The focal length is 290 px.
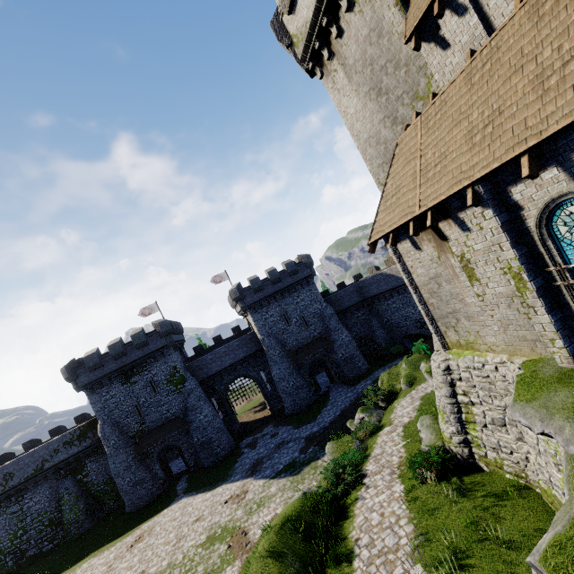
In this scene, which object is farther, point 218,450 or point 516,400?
point 218,450

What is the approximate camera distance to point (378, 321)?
132 ft

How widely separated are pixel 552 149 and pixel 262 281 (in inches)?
1261

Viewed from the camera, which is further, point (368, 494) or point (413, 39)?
point (368, 494)

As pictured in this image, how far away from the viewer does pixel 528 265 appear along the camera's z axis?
7.64 meters

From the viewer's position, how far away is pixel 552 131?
18.9 ft

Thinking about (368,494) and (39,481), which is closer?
(368,494)

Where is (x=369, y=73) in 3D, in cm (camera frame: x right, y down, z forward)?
(386, -1001, 1348)

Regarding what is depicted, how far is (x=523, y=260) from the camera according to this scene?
25.0ft

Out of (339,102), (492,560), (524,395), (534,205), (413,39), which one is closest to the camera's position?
(534,205)

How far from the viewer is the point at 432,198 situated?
30.2ft

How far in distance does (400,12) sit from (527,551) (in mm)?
18335

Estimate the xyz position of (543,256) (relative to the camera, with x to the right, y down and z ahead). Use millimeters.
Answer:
(6650, -780, 7453)

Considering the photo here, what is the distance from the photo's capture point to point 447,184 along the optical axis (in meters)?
8.63

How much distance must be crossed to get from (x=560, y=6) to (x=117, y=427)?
1617 inches

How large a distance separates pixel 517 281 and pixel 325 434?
2338cm

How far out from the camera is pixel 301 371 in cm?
3678

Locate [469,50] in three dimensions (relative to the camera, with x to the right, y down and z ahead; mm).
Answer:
(5460, -7070, 8586)

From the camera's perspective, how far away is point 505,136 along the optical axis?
6859mm

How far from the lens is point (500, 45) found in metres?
7.39

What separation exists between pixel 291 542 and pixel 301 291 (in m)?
28.6

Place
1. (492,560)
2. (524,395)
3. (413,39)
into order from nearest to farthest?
(524,395) < (492,560) < (413,39)

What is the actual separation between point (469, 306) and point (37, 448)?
44.1 metres
